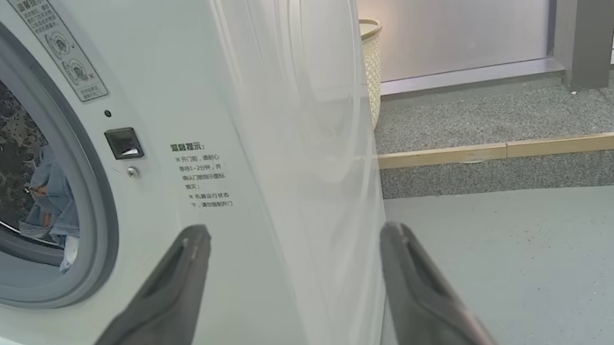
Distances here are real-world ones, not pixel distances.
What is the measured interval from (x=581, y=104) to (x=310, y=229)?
928 mm

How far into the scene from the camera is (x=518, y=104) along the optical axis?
1073 millimetres

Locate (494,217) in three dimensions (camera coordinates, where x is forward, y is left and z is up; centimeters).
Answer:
(92.7, -39.5, -9.7)

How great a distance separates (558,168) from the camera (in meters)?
0.944

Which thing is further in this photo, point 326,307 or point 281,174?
point 326,307

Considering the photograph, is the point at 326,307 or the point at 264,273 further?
the point at 326,307

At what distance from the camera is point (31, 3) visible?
261mm

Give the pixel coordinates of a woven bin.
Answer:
(370,70)

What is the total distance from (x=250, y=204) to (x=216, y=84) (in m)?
0.083

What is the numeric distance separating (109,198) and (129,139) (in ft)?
0.219

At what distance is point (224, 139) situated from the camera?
0.263m

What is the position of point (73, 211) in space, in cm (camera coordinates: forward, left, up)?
(47.3, 26.2, -4.4)

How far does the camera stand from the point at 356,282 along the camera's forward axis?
0.543m

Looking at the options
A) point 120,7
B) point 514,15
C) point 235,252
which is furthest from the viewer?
point 514,15

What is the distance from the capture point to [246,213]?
0.946 ft

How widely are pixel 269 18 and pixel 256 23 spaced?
2.0cm

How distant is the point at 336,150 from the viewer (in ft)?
1.541

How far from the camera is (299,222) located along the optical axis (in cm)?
34.2
